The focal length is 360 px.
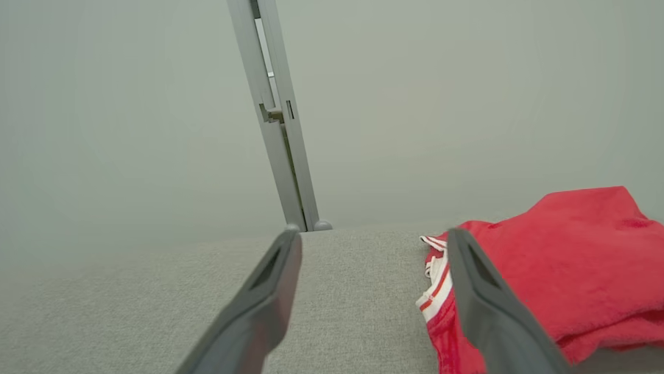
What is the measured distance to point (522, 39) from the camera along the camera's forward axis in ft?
2.053

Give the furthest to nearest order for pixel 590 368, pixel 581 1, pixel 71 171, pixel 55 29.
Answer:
pixel 71 171
pixel 55 29
pixel 581 1
pixel 590 368

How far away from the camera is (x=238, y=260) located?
1.481 ft

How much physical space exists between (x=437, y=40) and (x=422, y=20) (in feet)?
0.140

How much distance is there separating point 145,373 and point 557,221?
1.198 feet

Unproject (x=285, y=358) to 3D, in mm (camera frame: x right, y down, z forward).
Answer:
(-37, 138, 285)

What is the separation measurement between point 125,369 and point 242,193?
528 mm

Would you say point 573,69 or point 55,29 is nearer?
point 573,69

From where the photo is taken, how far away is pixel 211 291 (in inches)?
15.43

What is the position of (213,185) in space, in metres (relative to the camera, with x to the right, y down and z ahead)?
(-0.256, -0.003, 0.816)

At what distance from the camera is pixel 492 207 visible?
2.436ft

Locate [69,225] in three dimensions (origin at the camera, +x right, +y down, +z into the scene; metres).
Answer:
(-0.634, 0.095, 0.907)

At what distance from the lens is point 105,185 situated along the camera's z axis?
0.852 m

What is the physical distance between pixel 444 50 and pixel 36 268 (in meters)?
0.742

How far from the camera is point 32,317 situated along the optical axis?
0.407 meters

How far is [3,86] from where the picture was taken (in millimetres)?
793

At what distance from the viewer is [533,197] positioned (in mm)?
725

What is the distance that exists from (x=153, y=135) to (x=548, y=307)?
2.586 feet

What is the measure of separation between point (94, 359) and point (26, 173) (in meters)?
0.757

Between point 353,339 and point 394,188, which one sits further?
point 394,188

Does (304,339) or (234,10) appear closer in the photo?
(304,339)

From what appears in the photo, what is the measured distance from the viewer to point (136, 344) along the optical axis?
0.332 meters

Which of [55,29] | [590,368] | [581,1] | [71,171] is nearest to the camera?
[590,368]
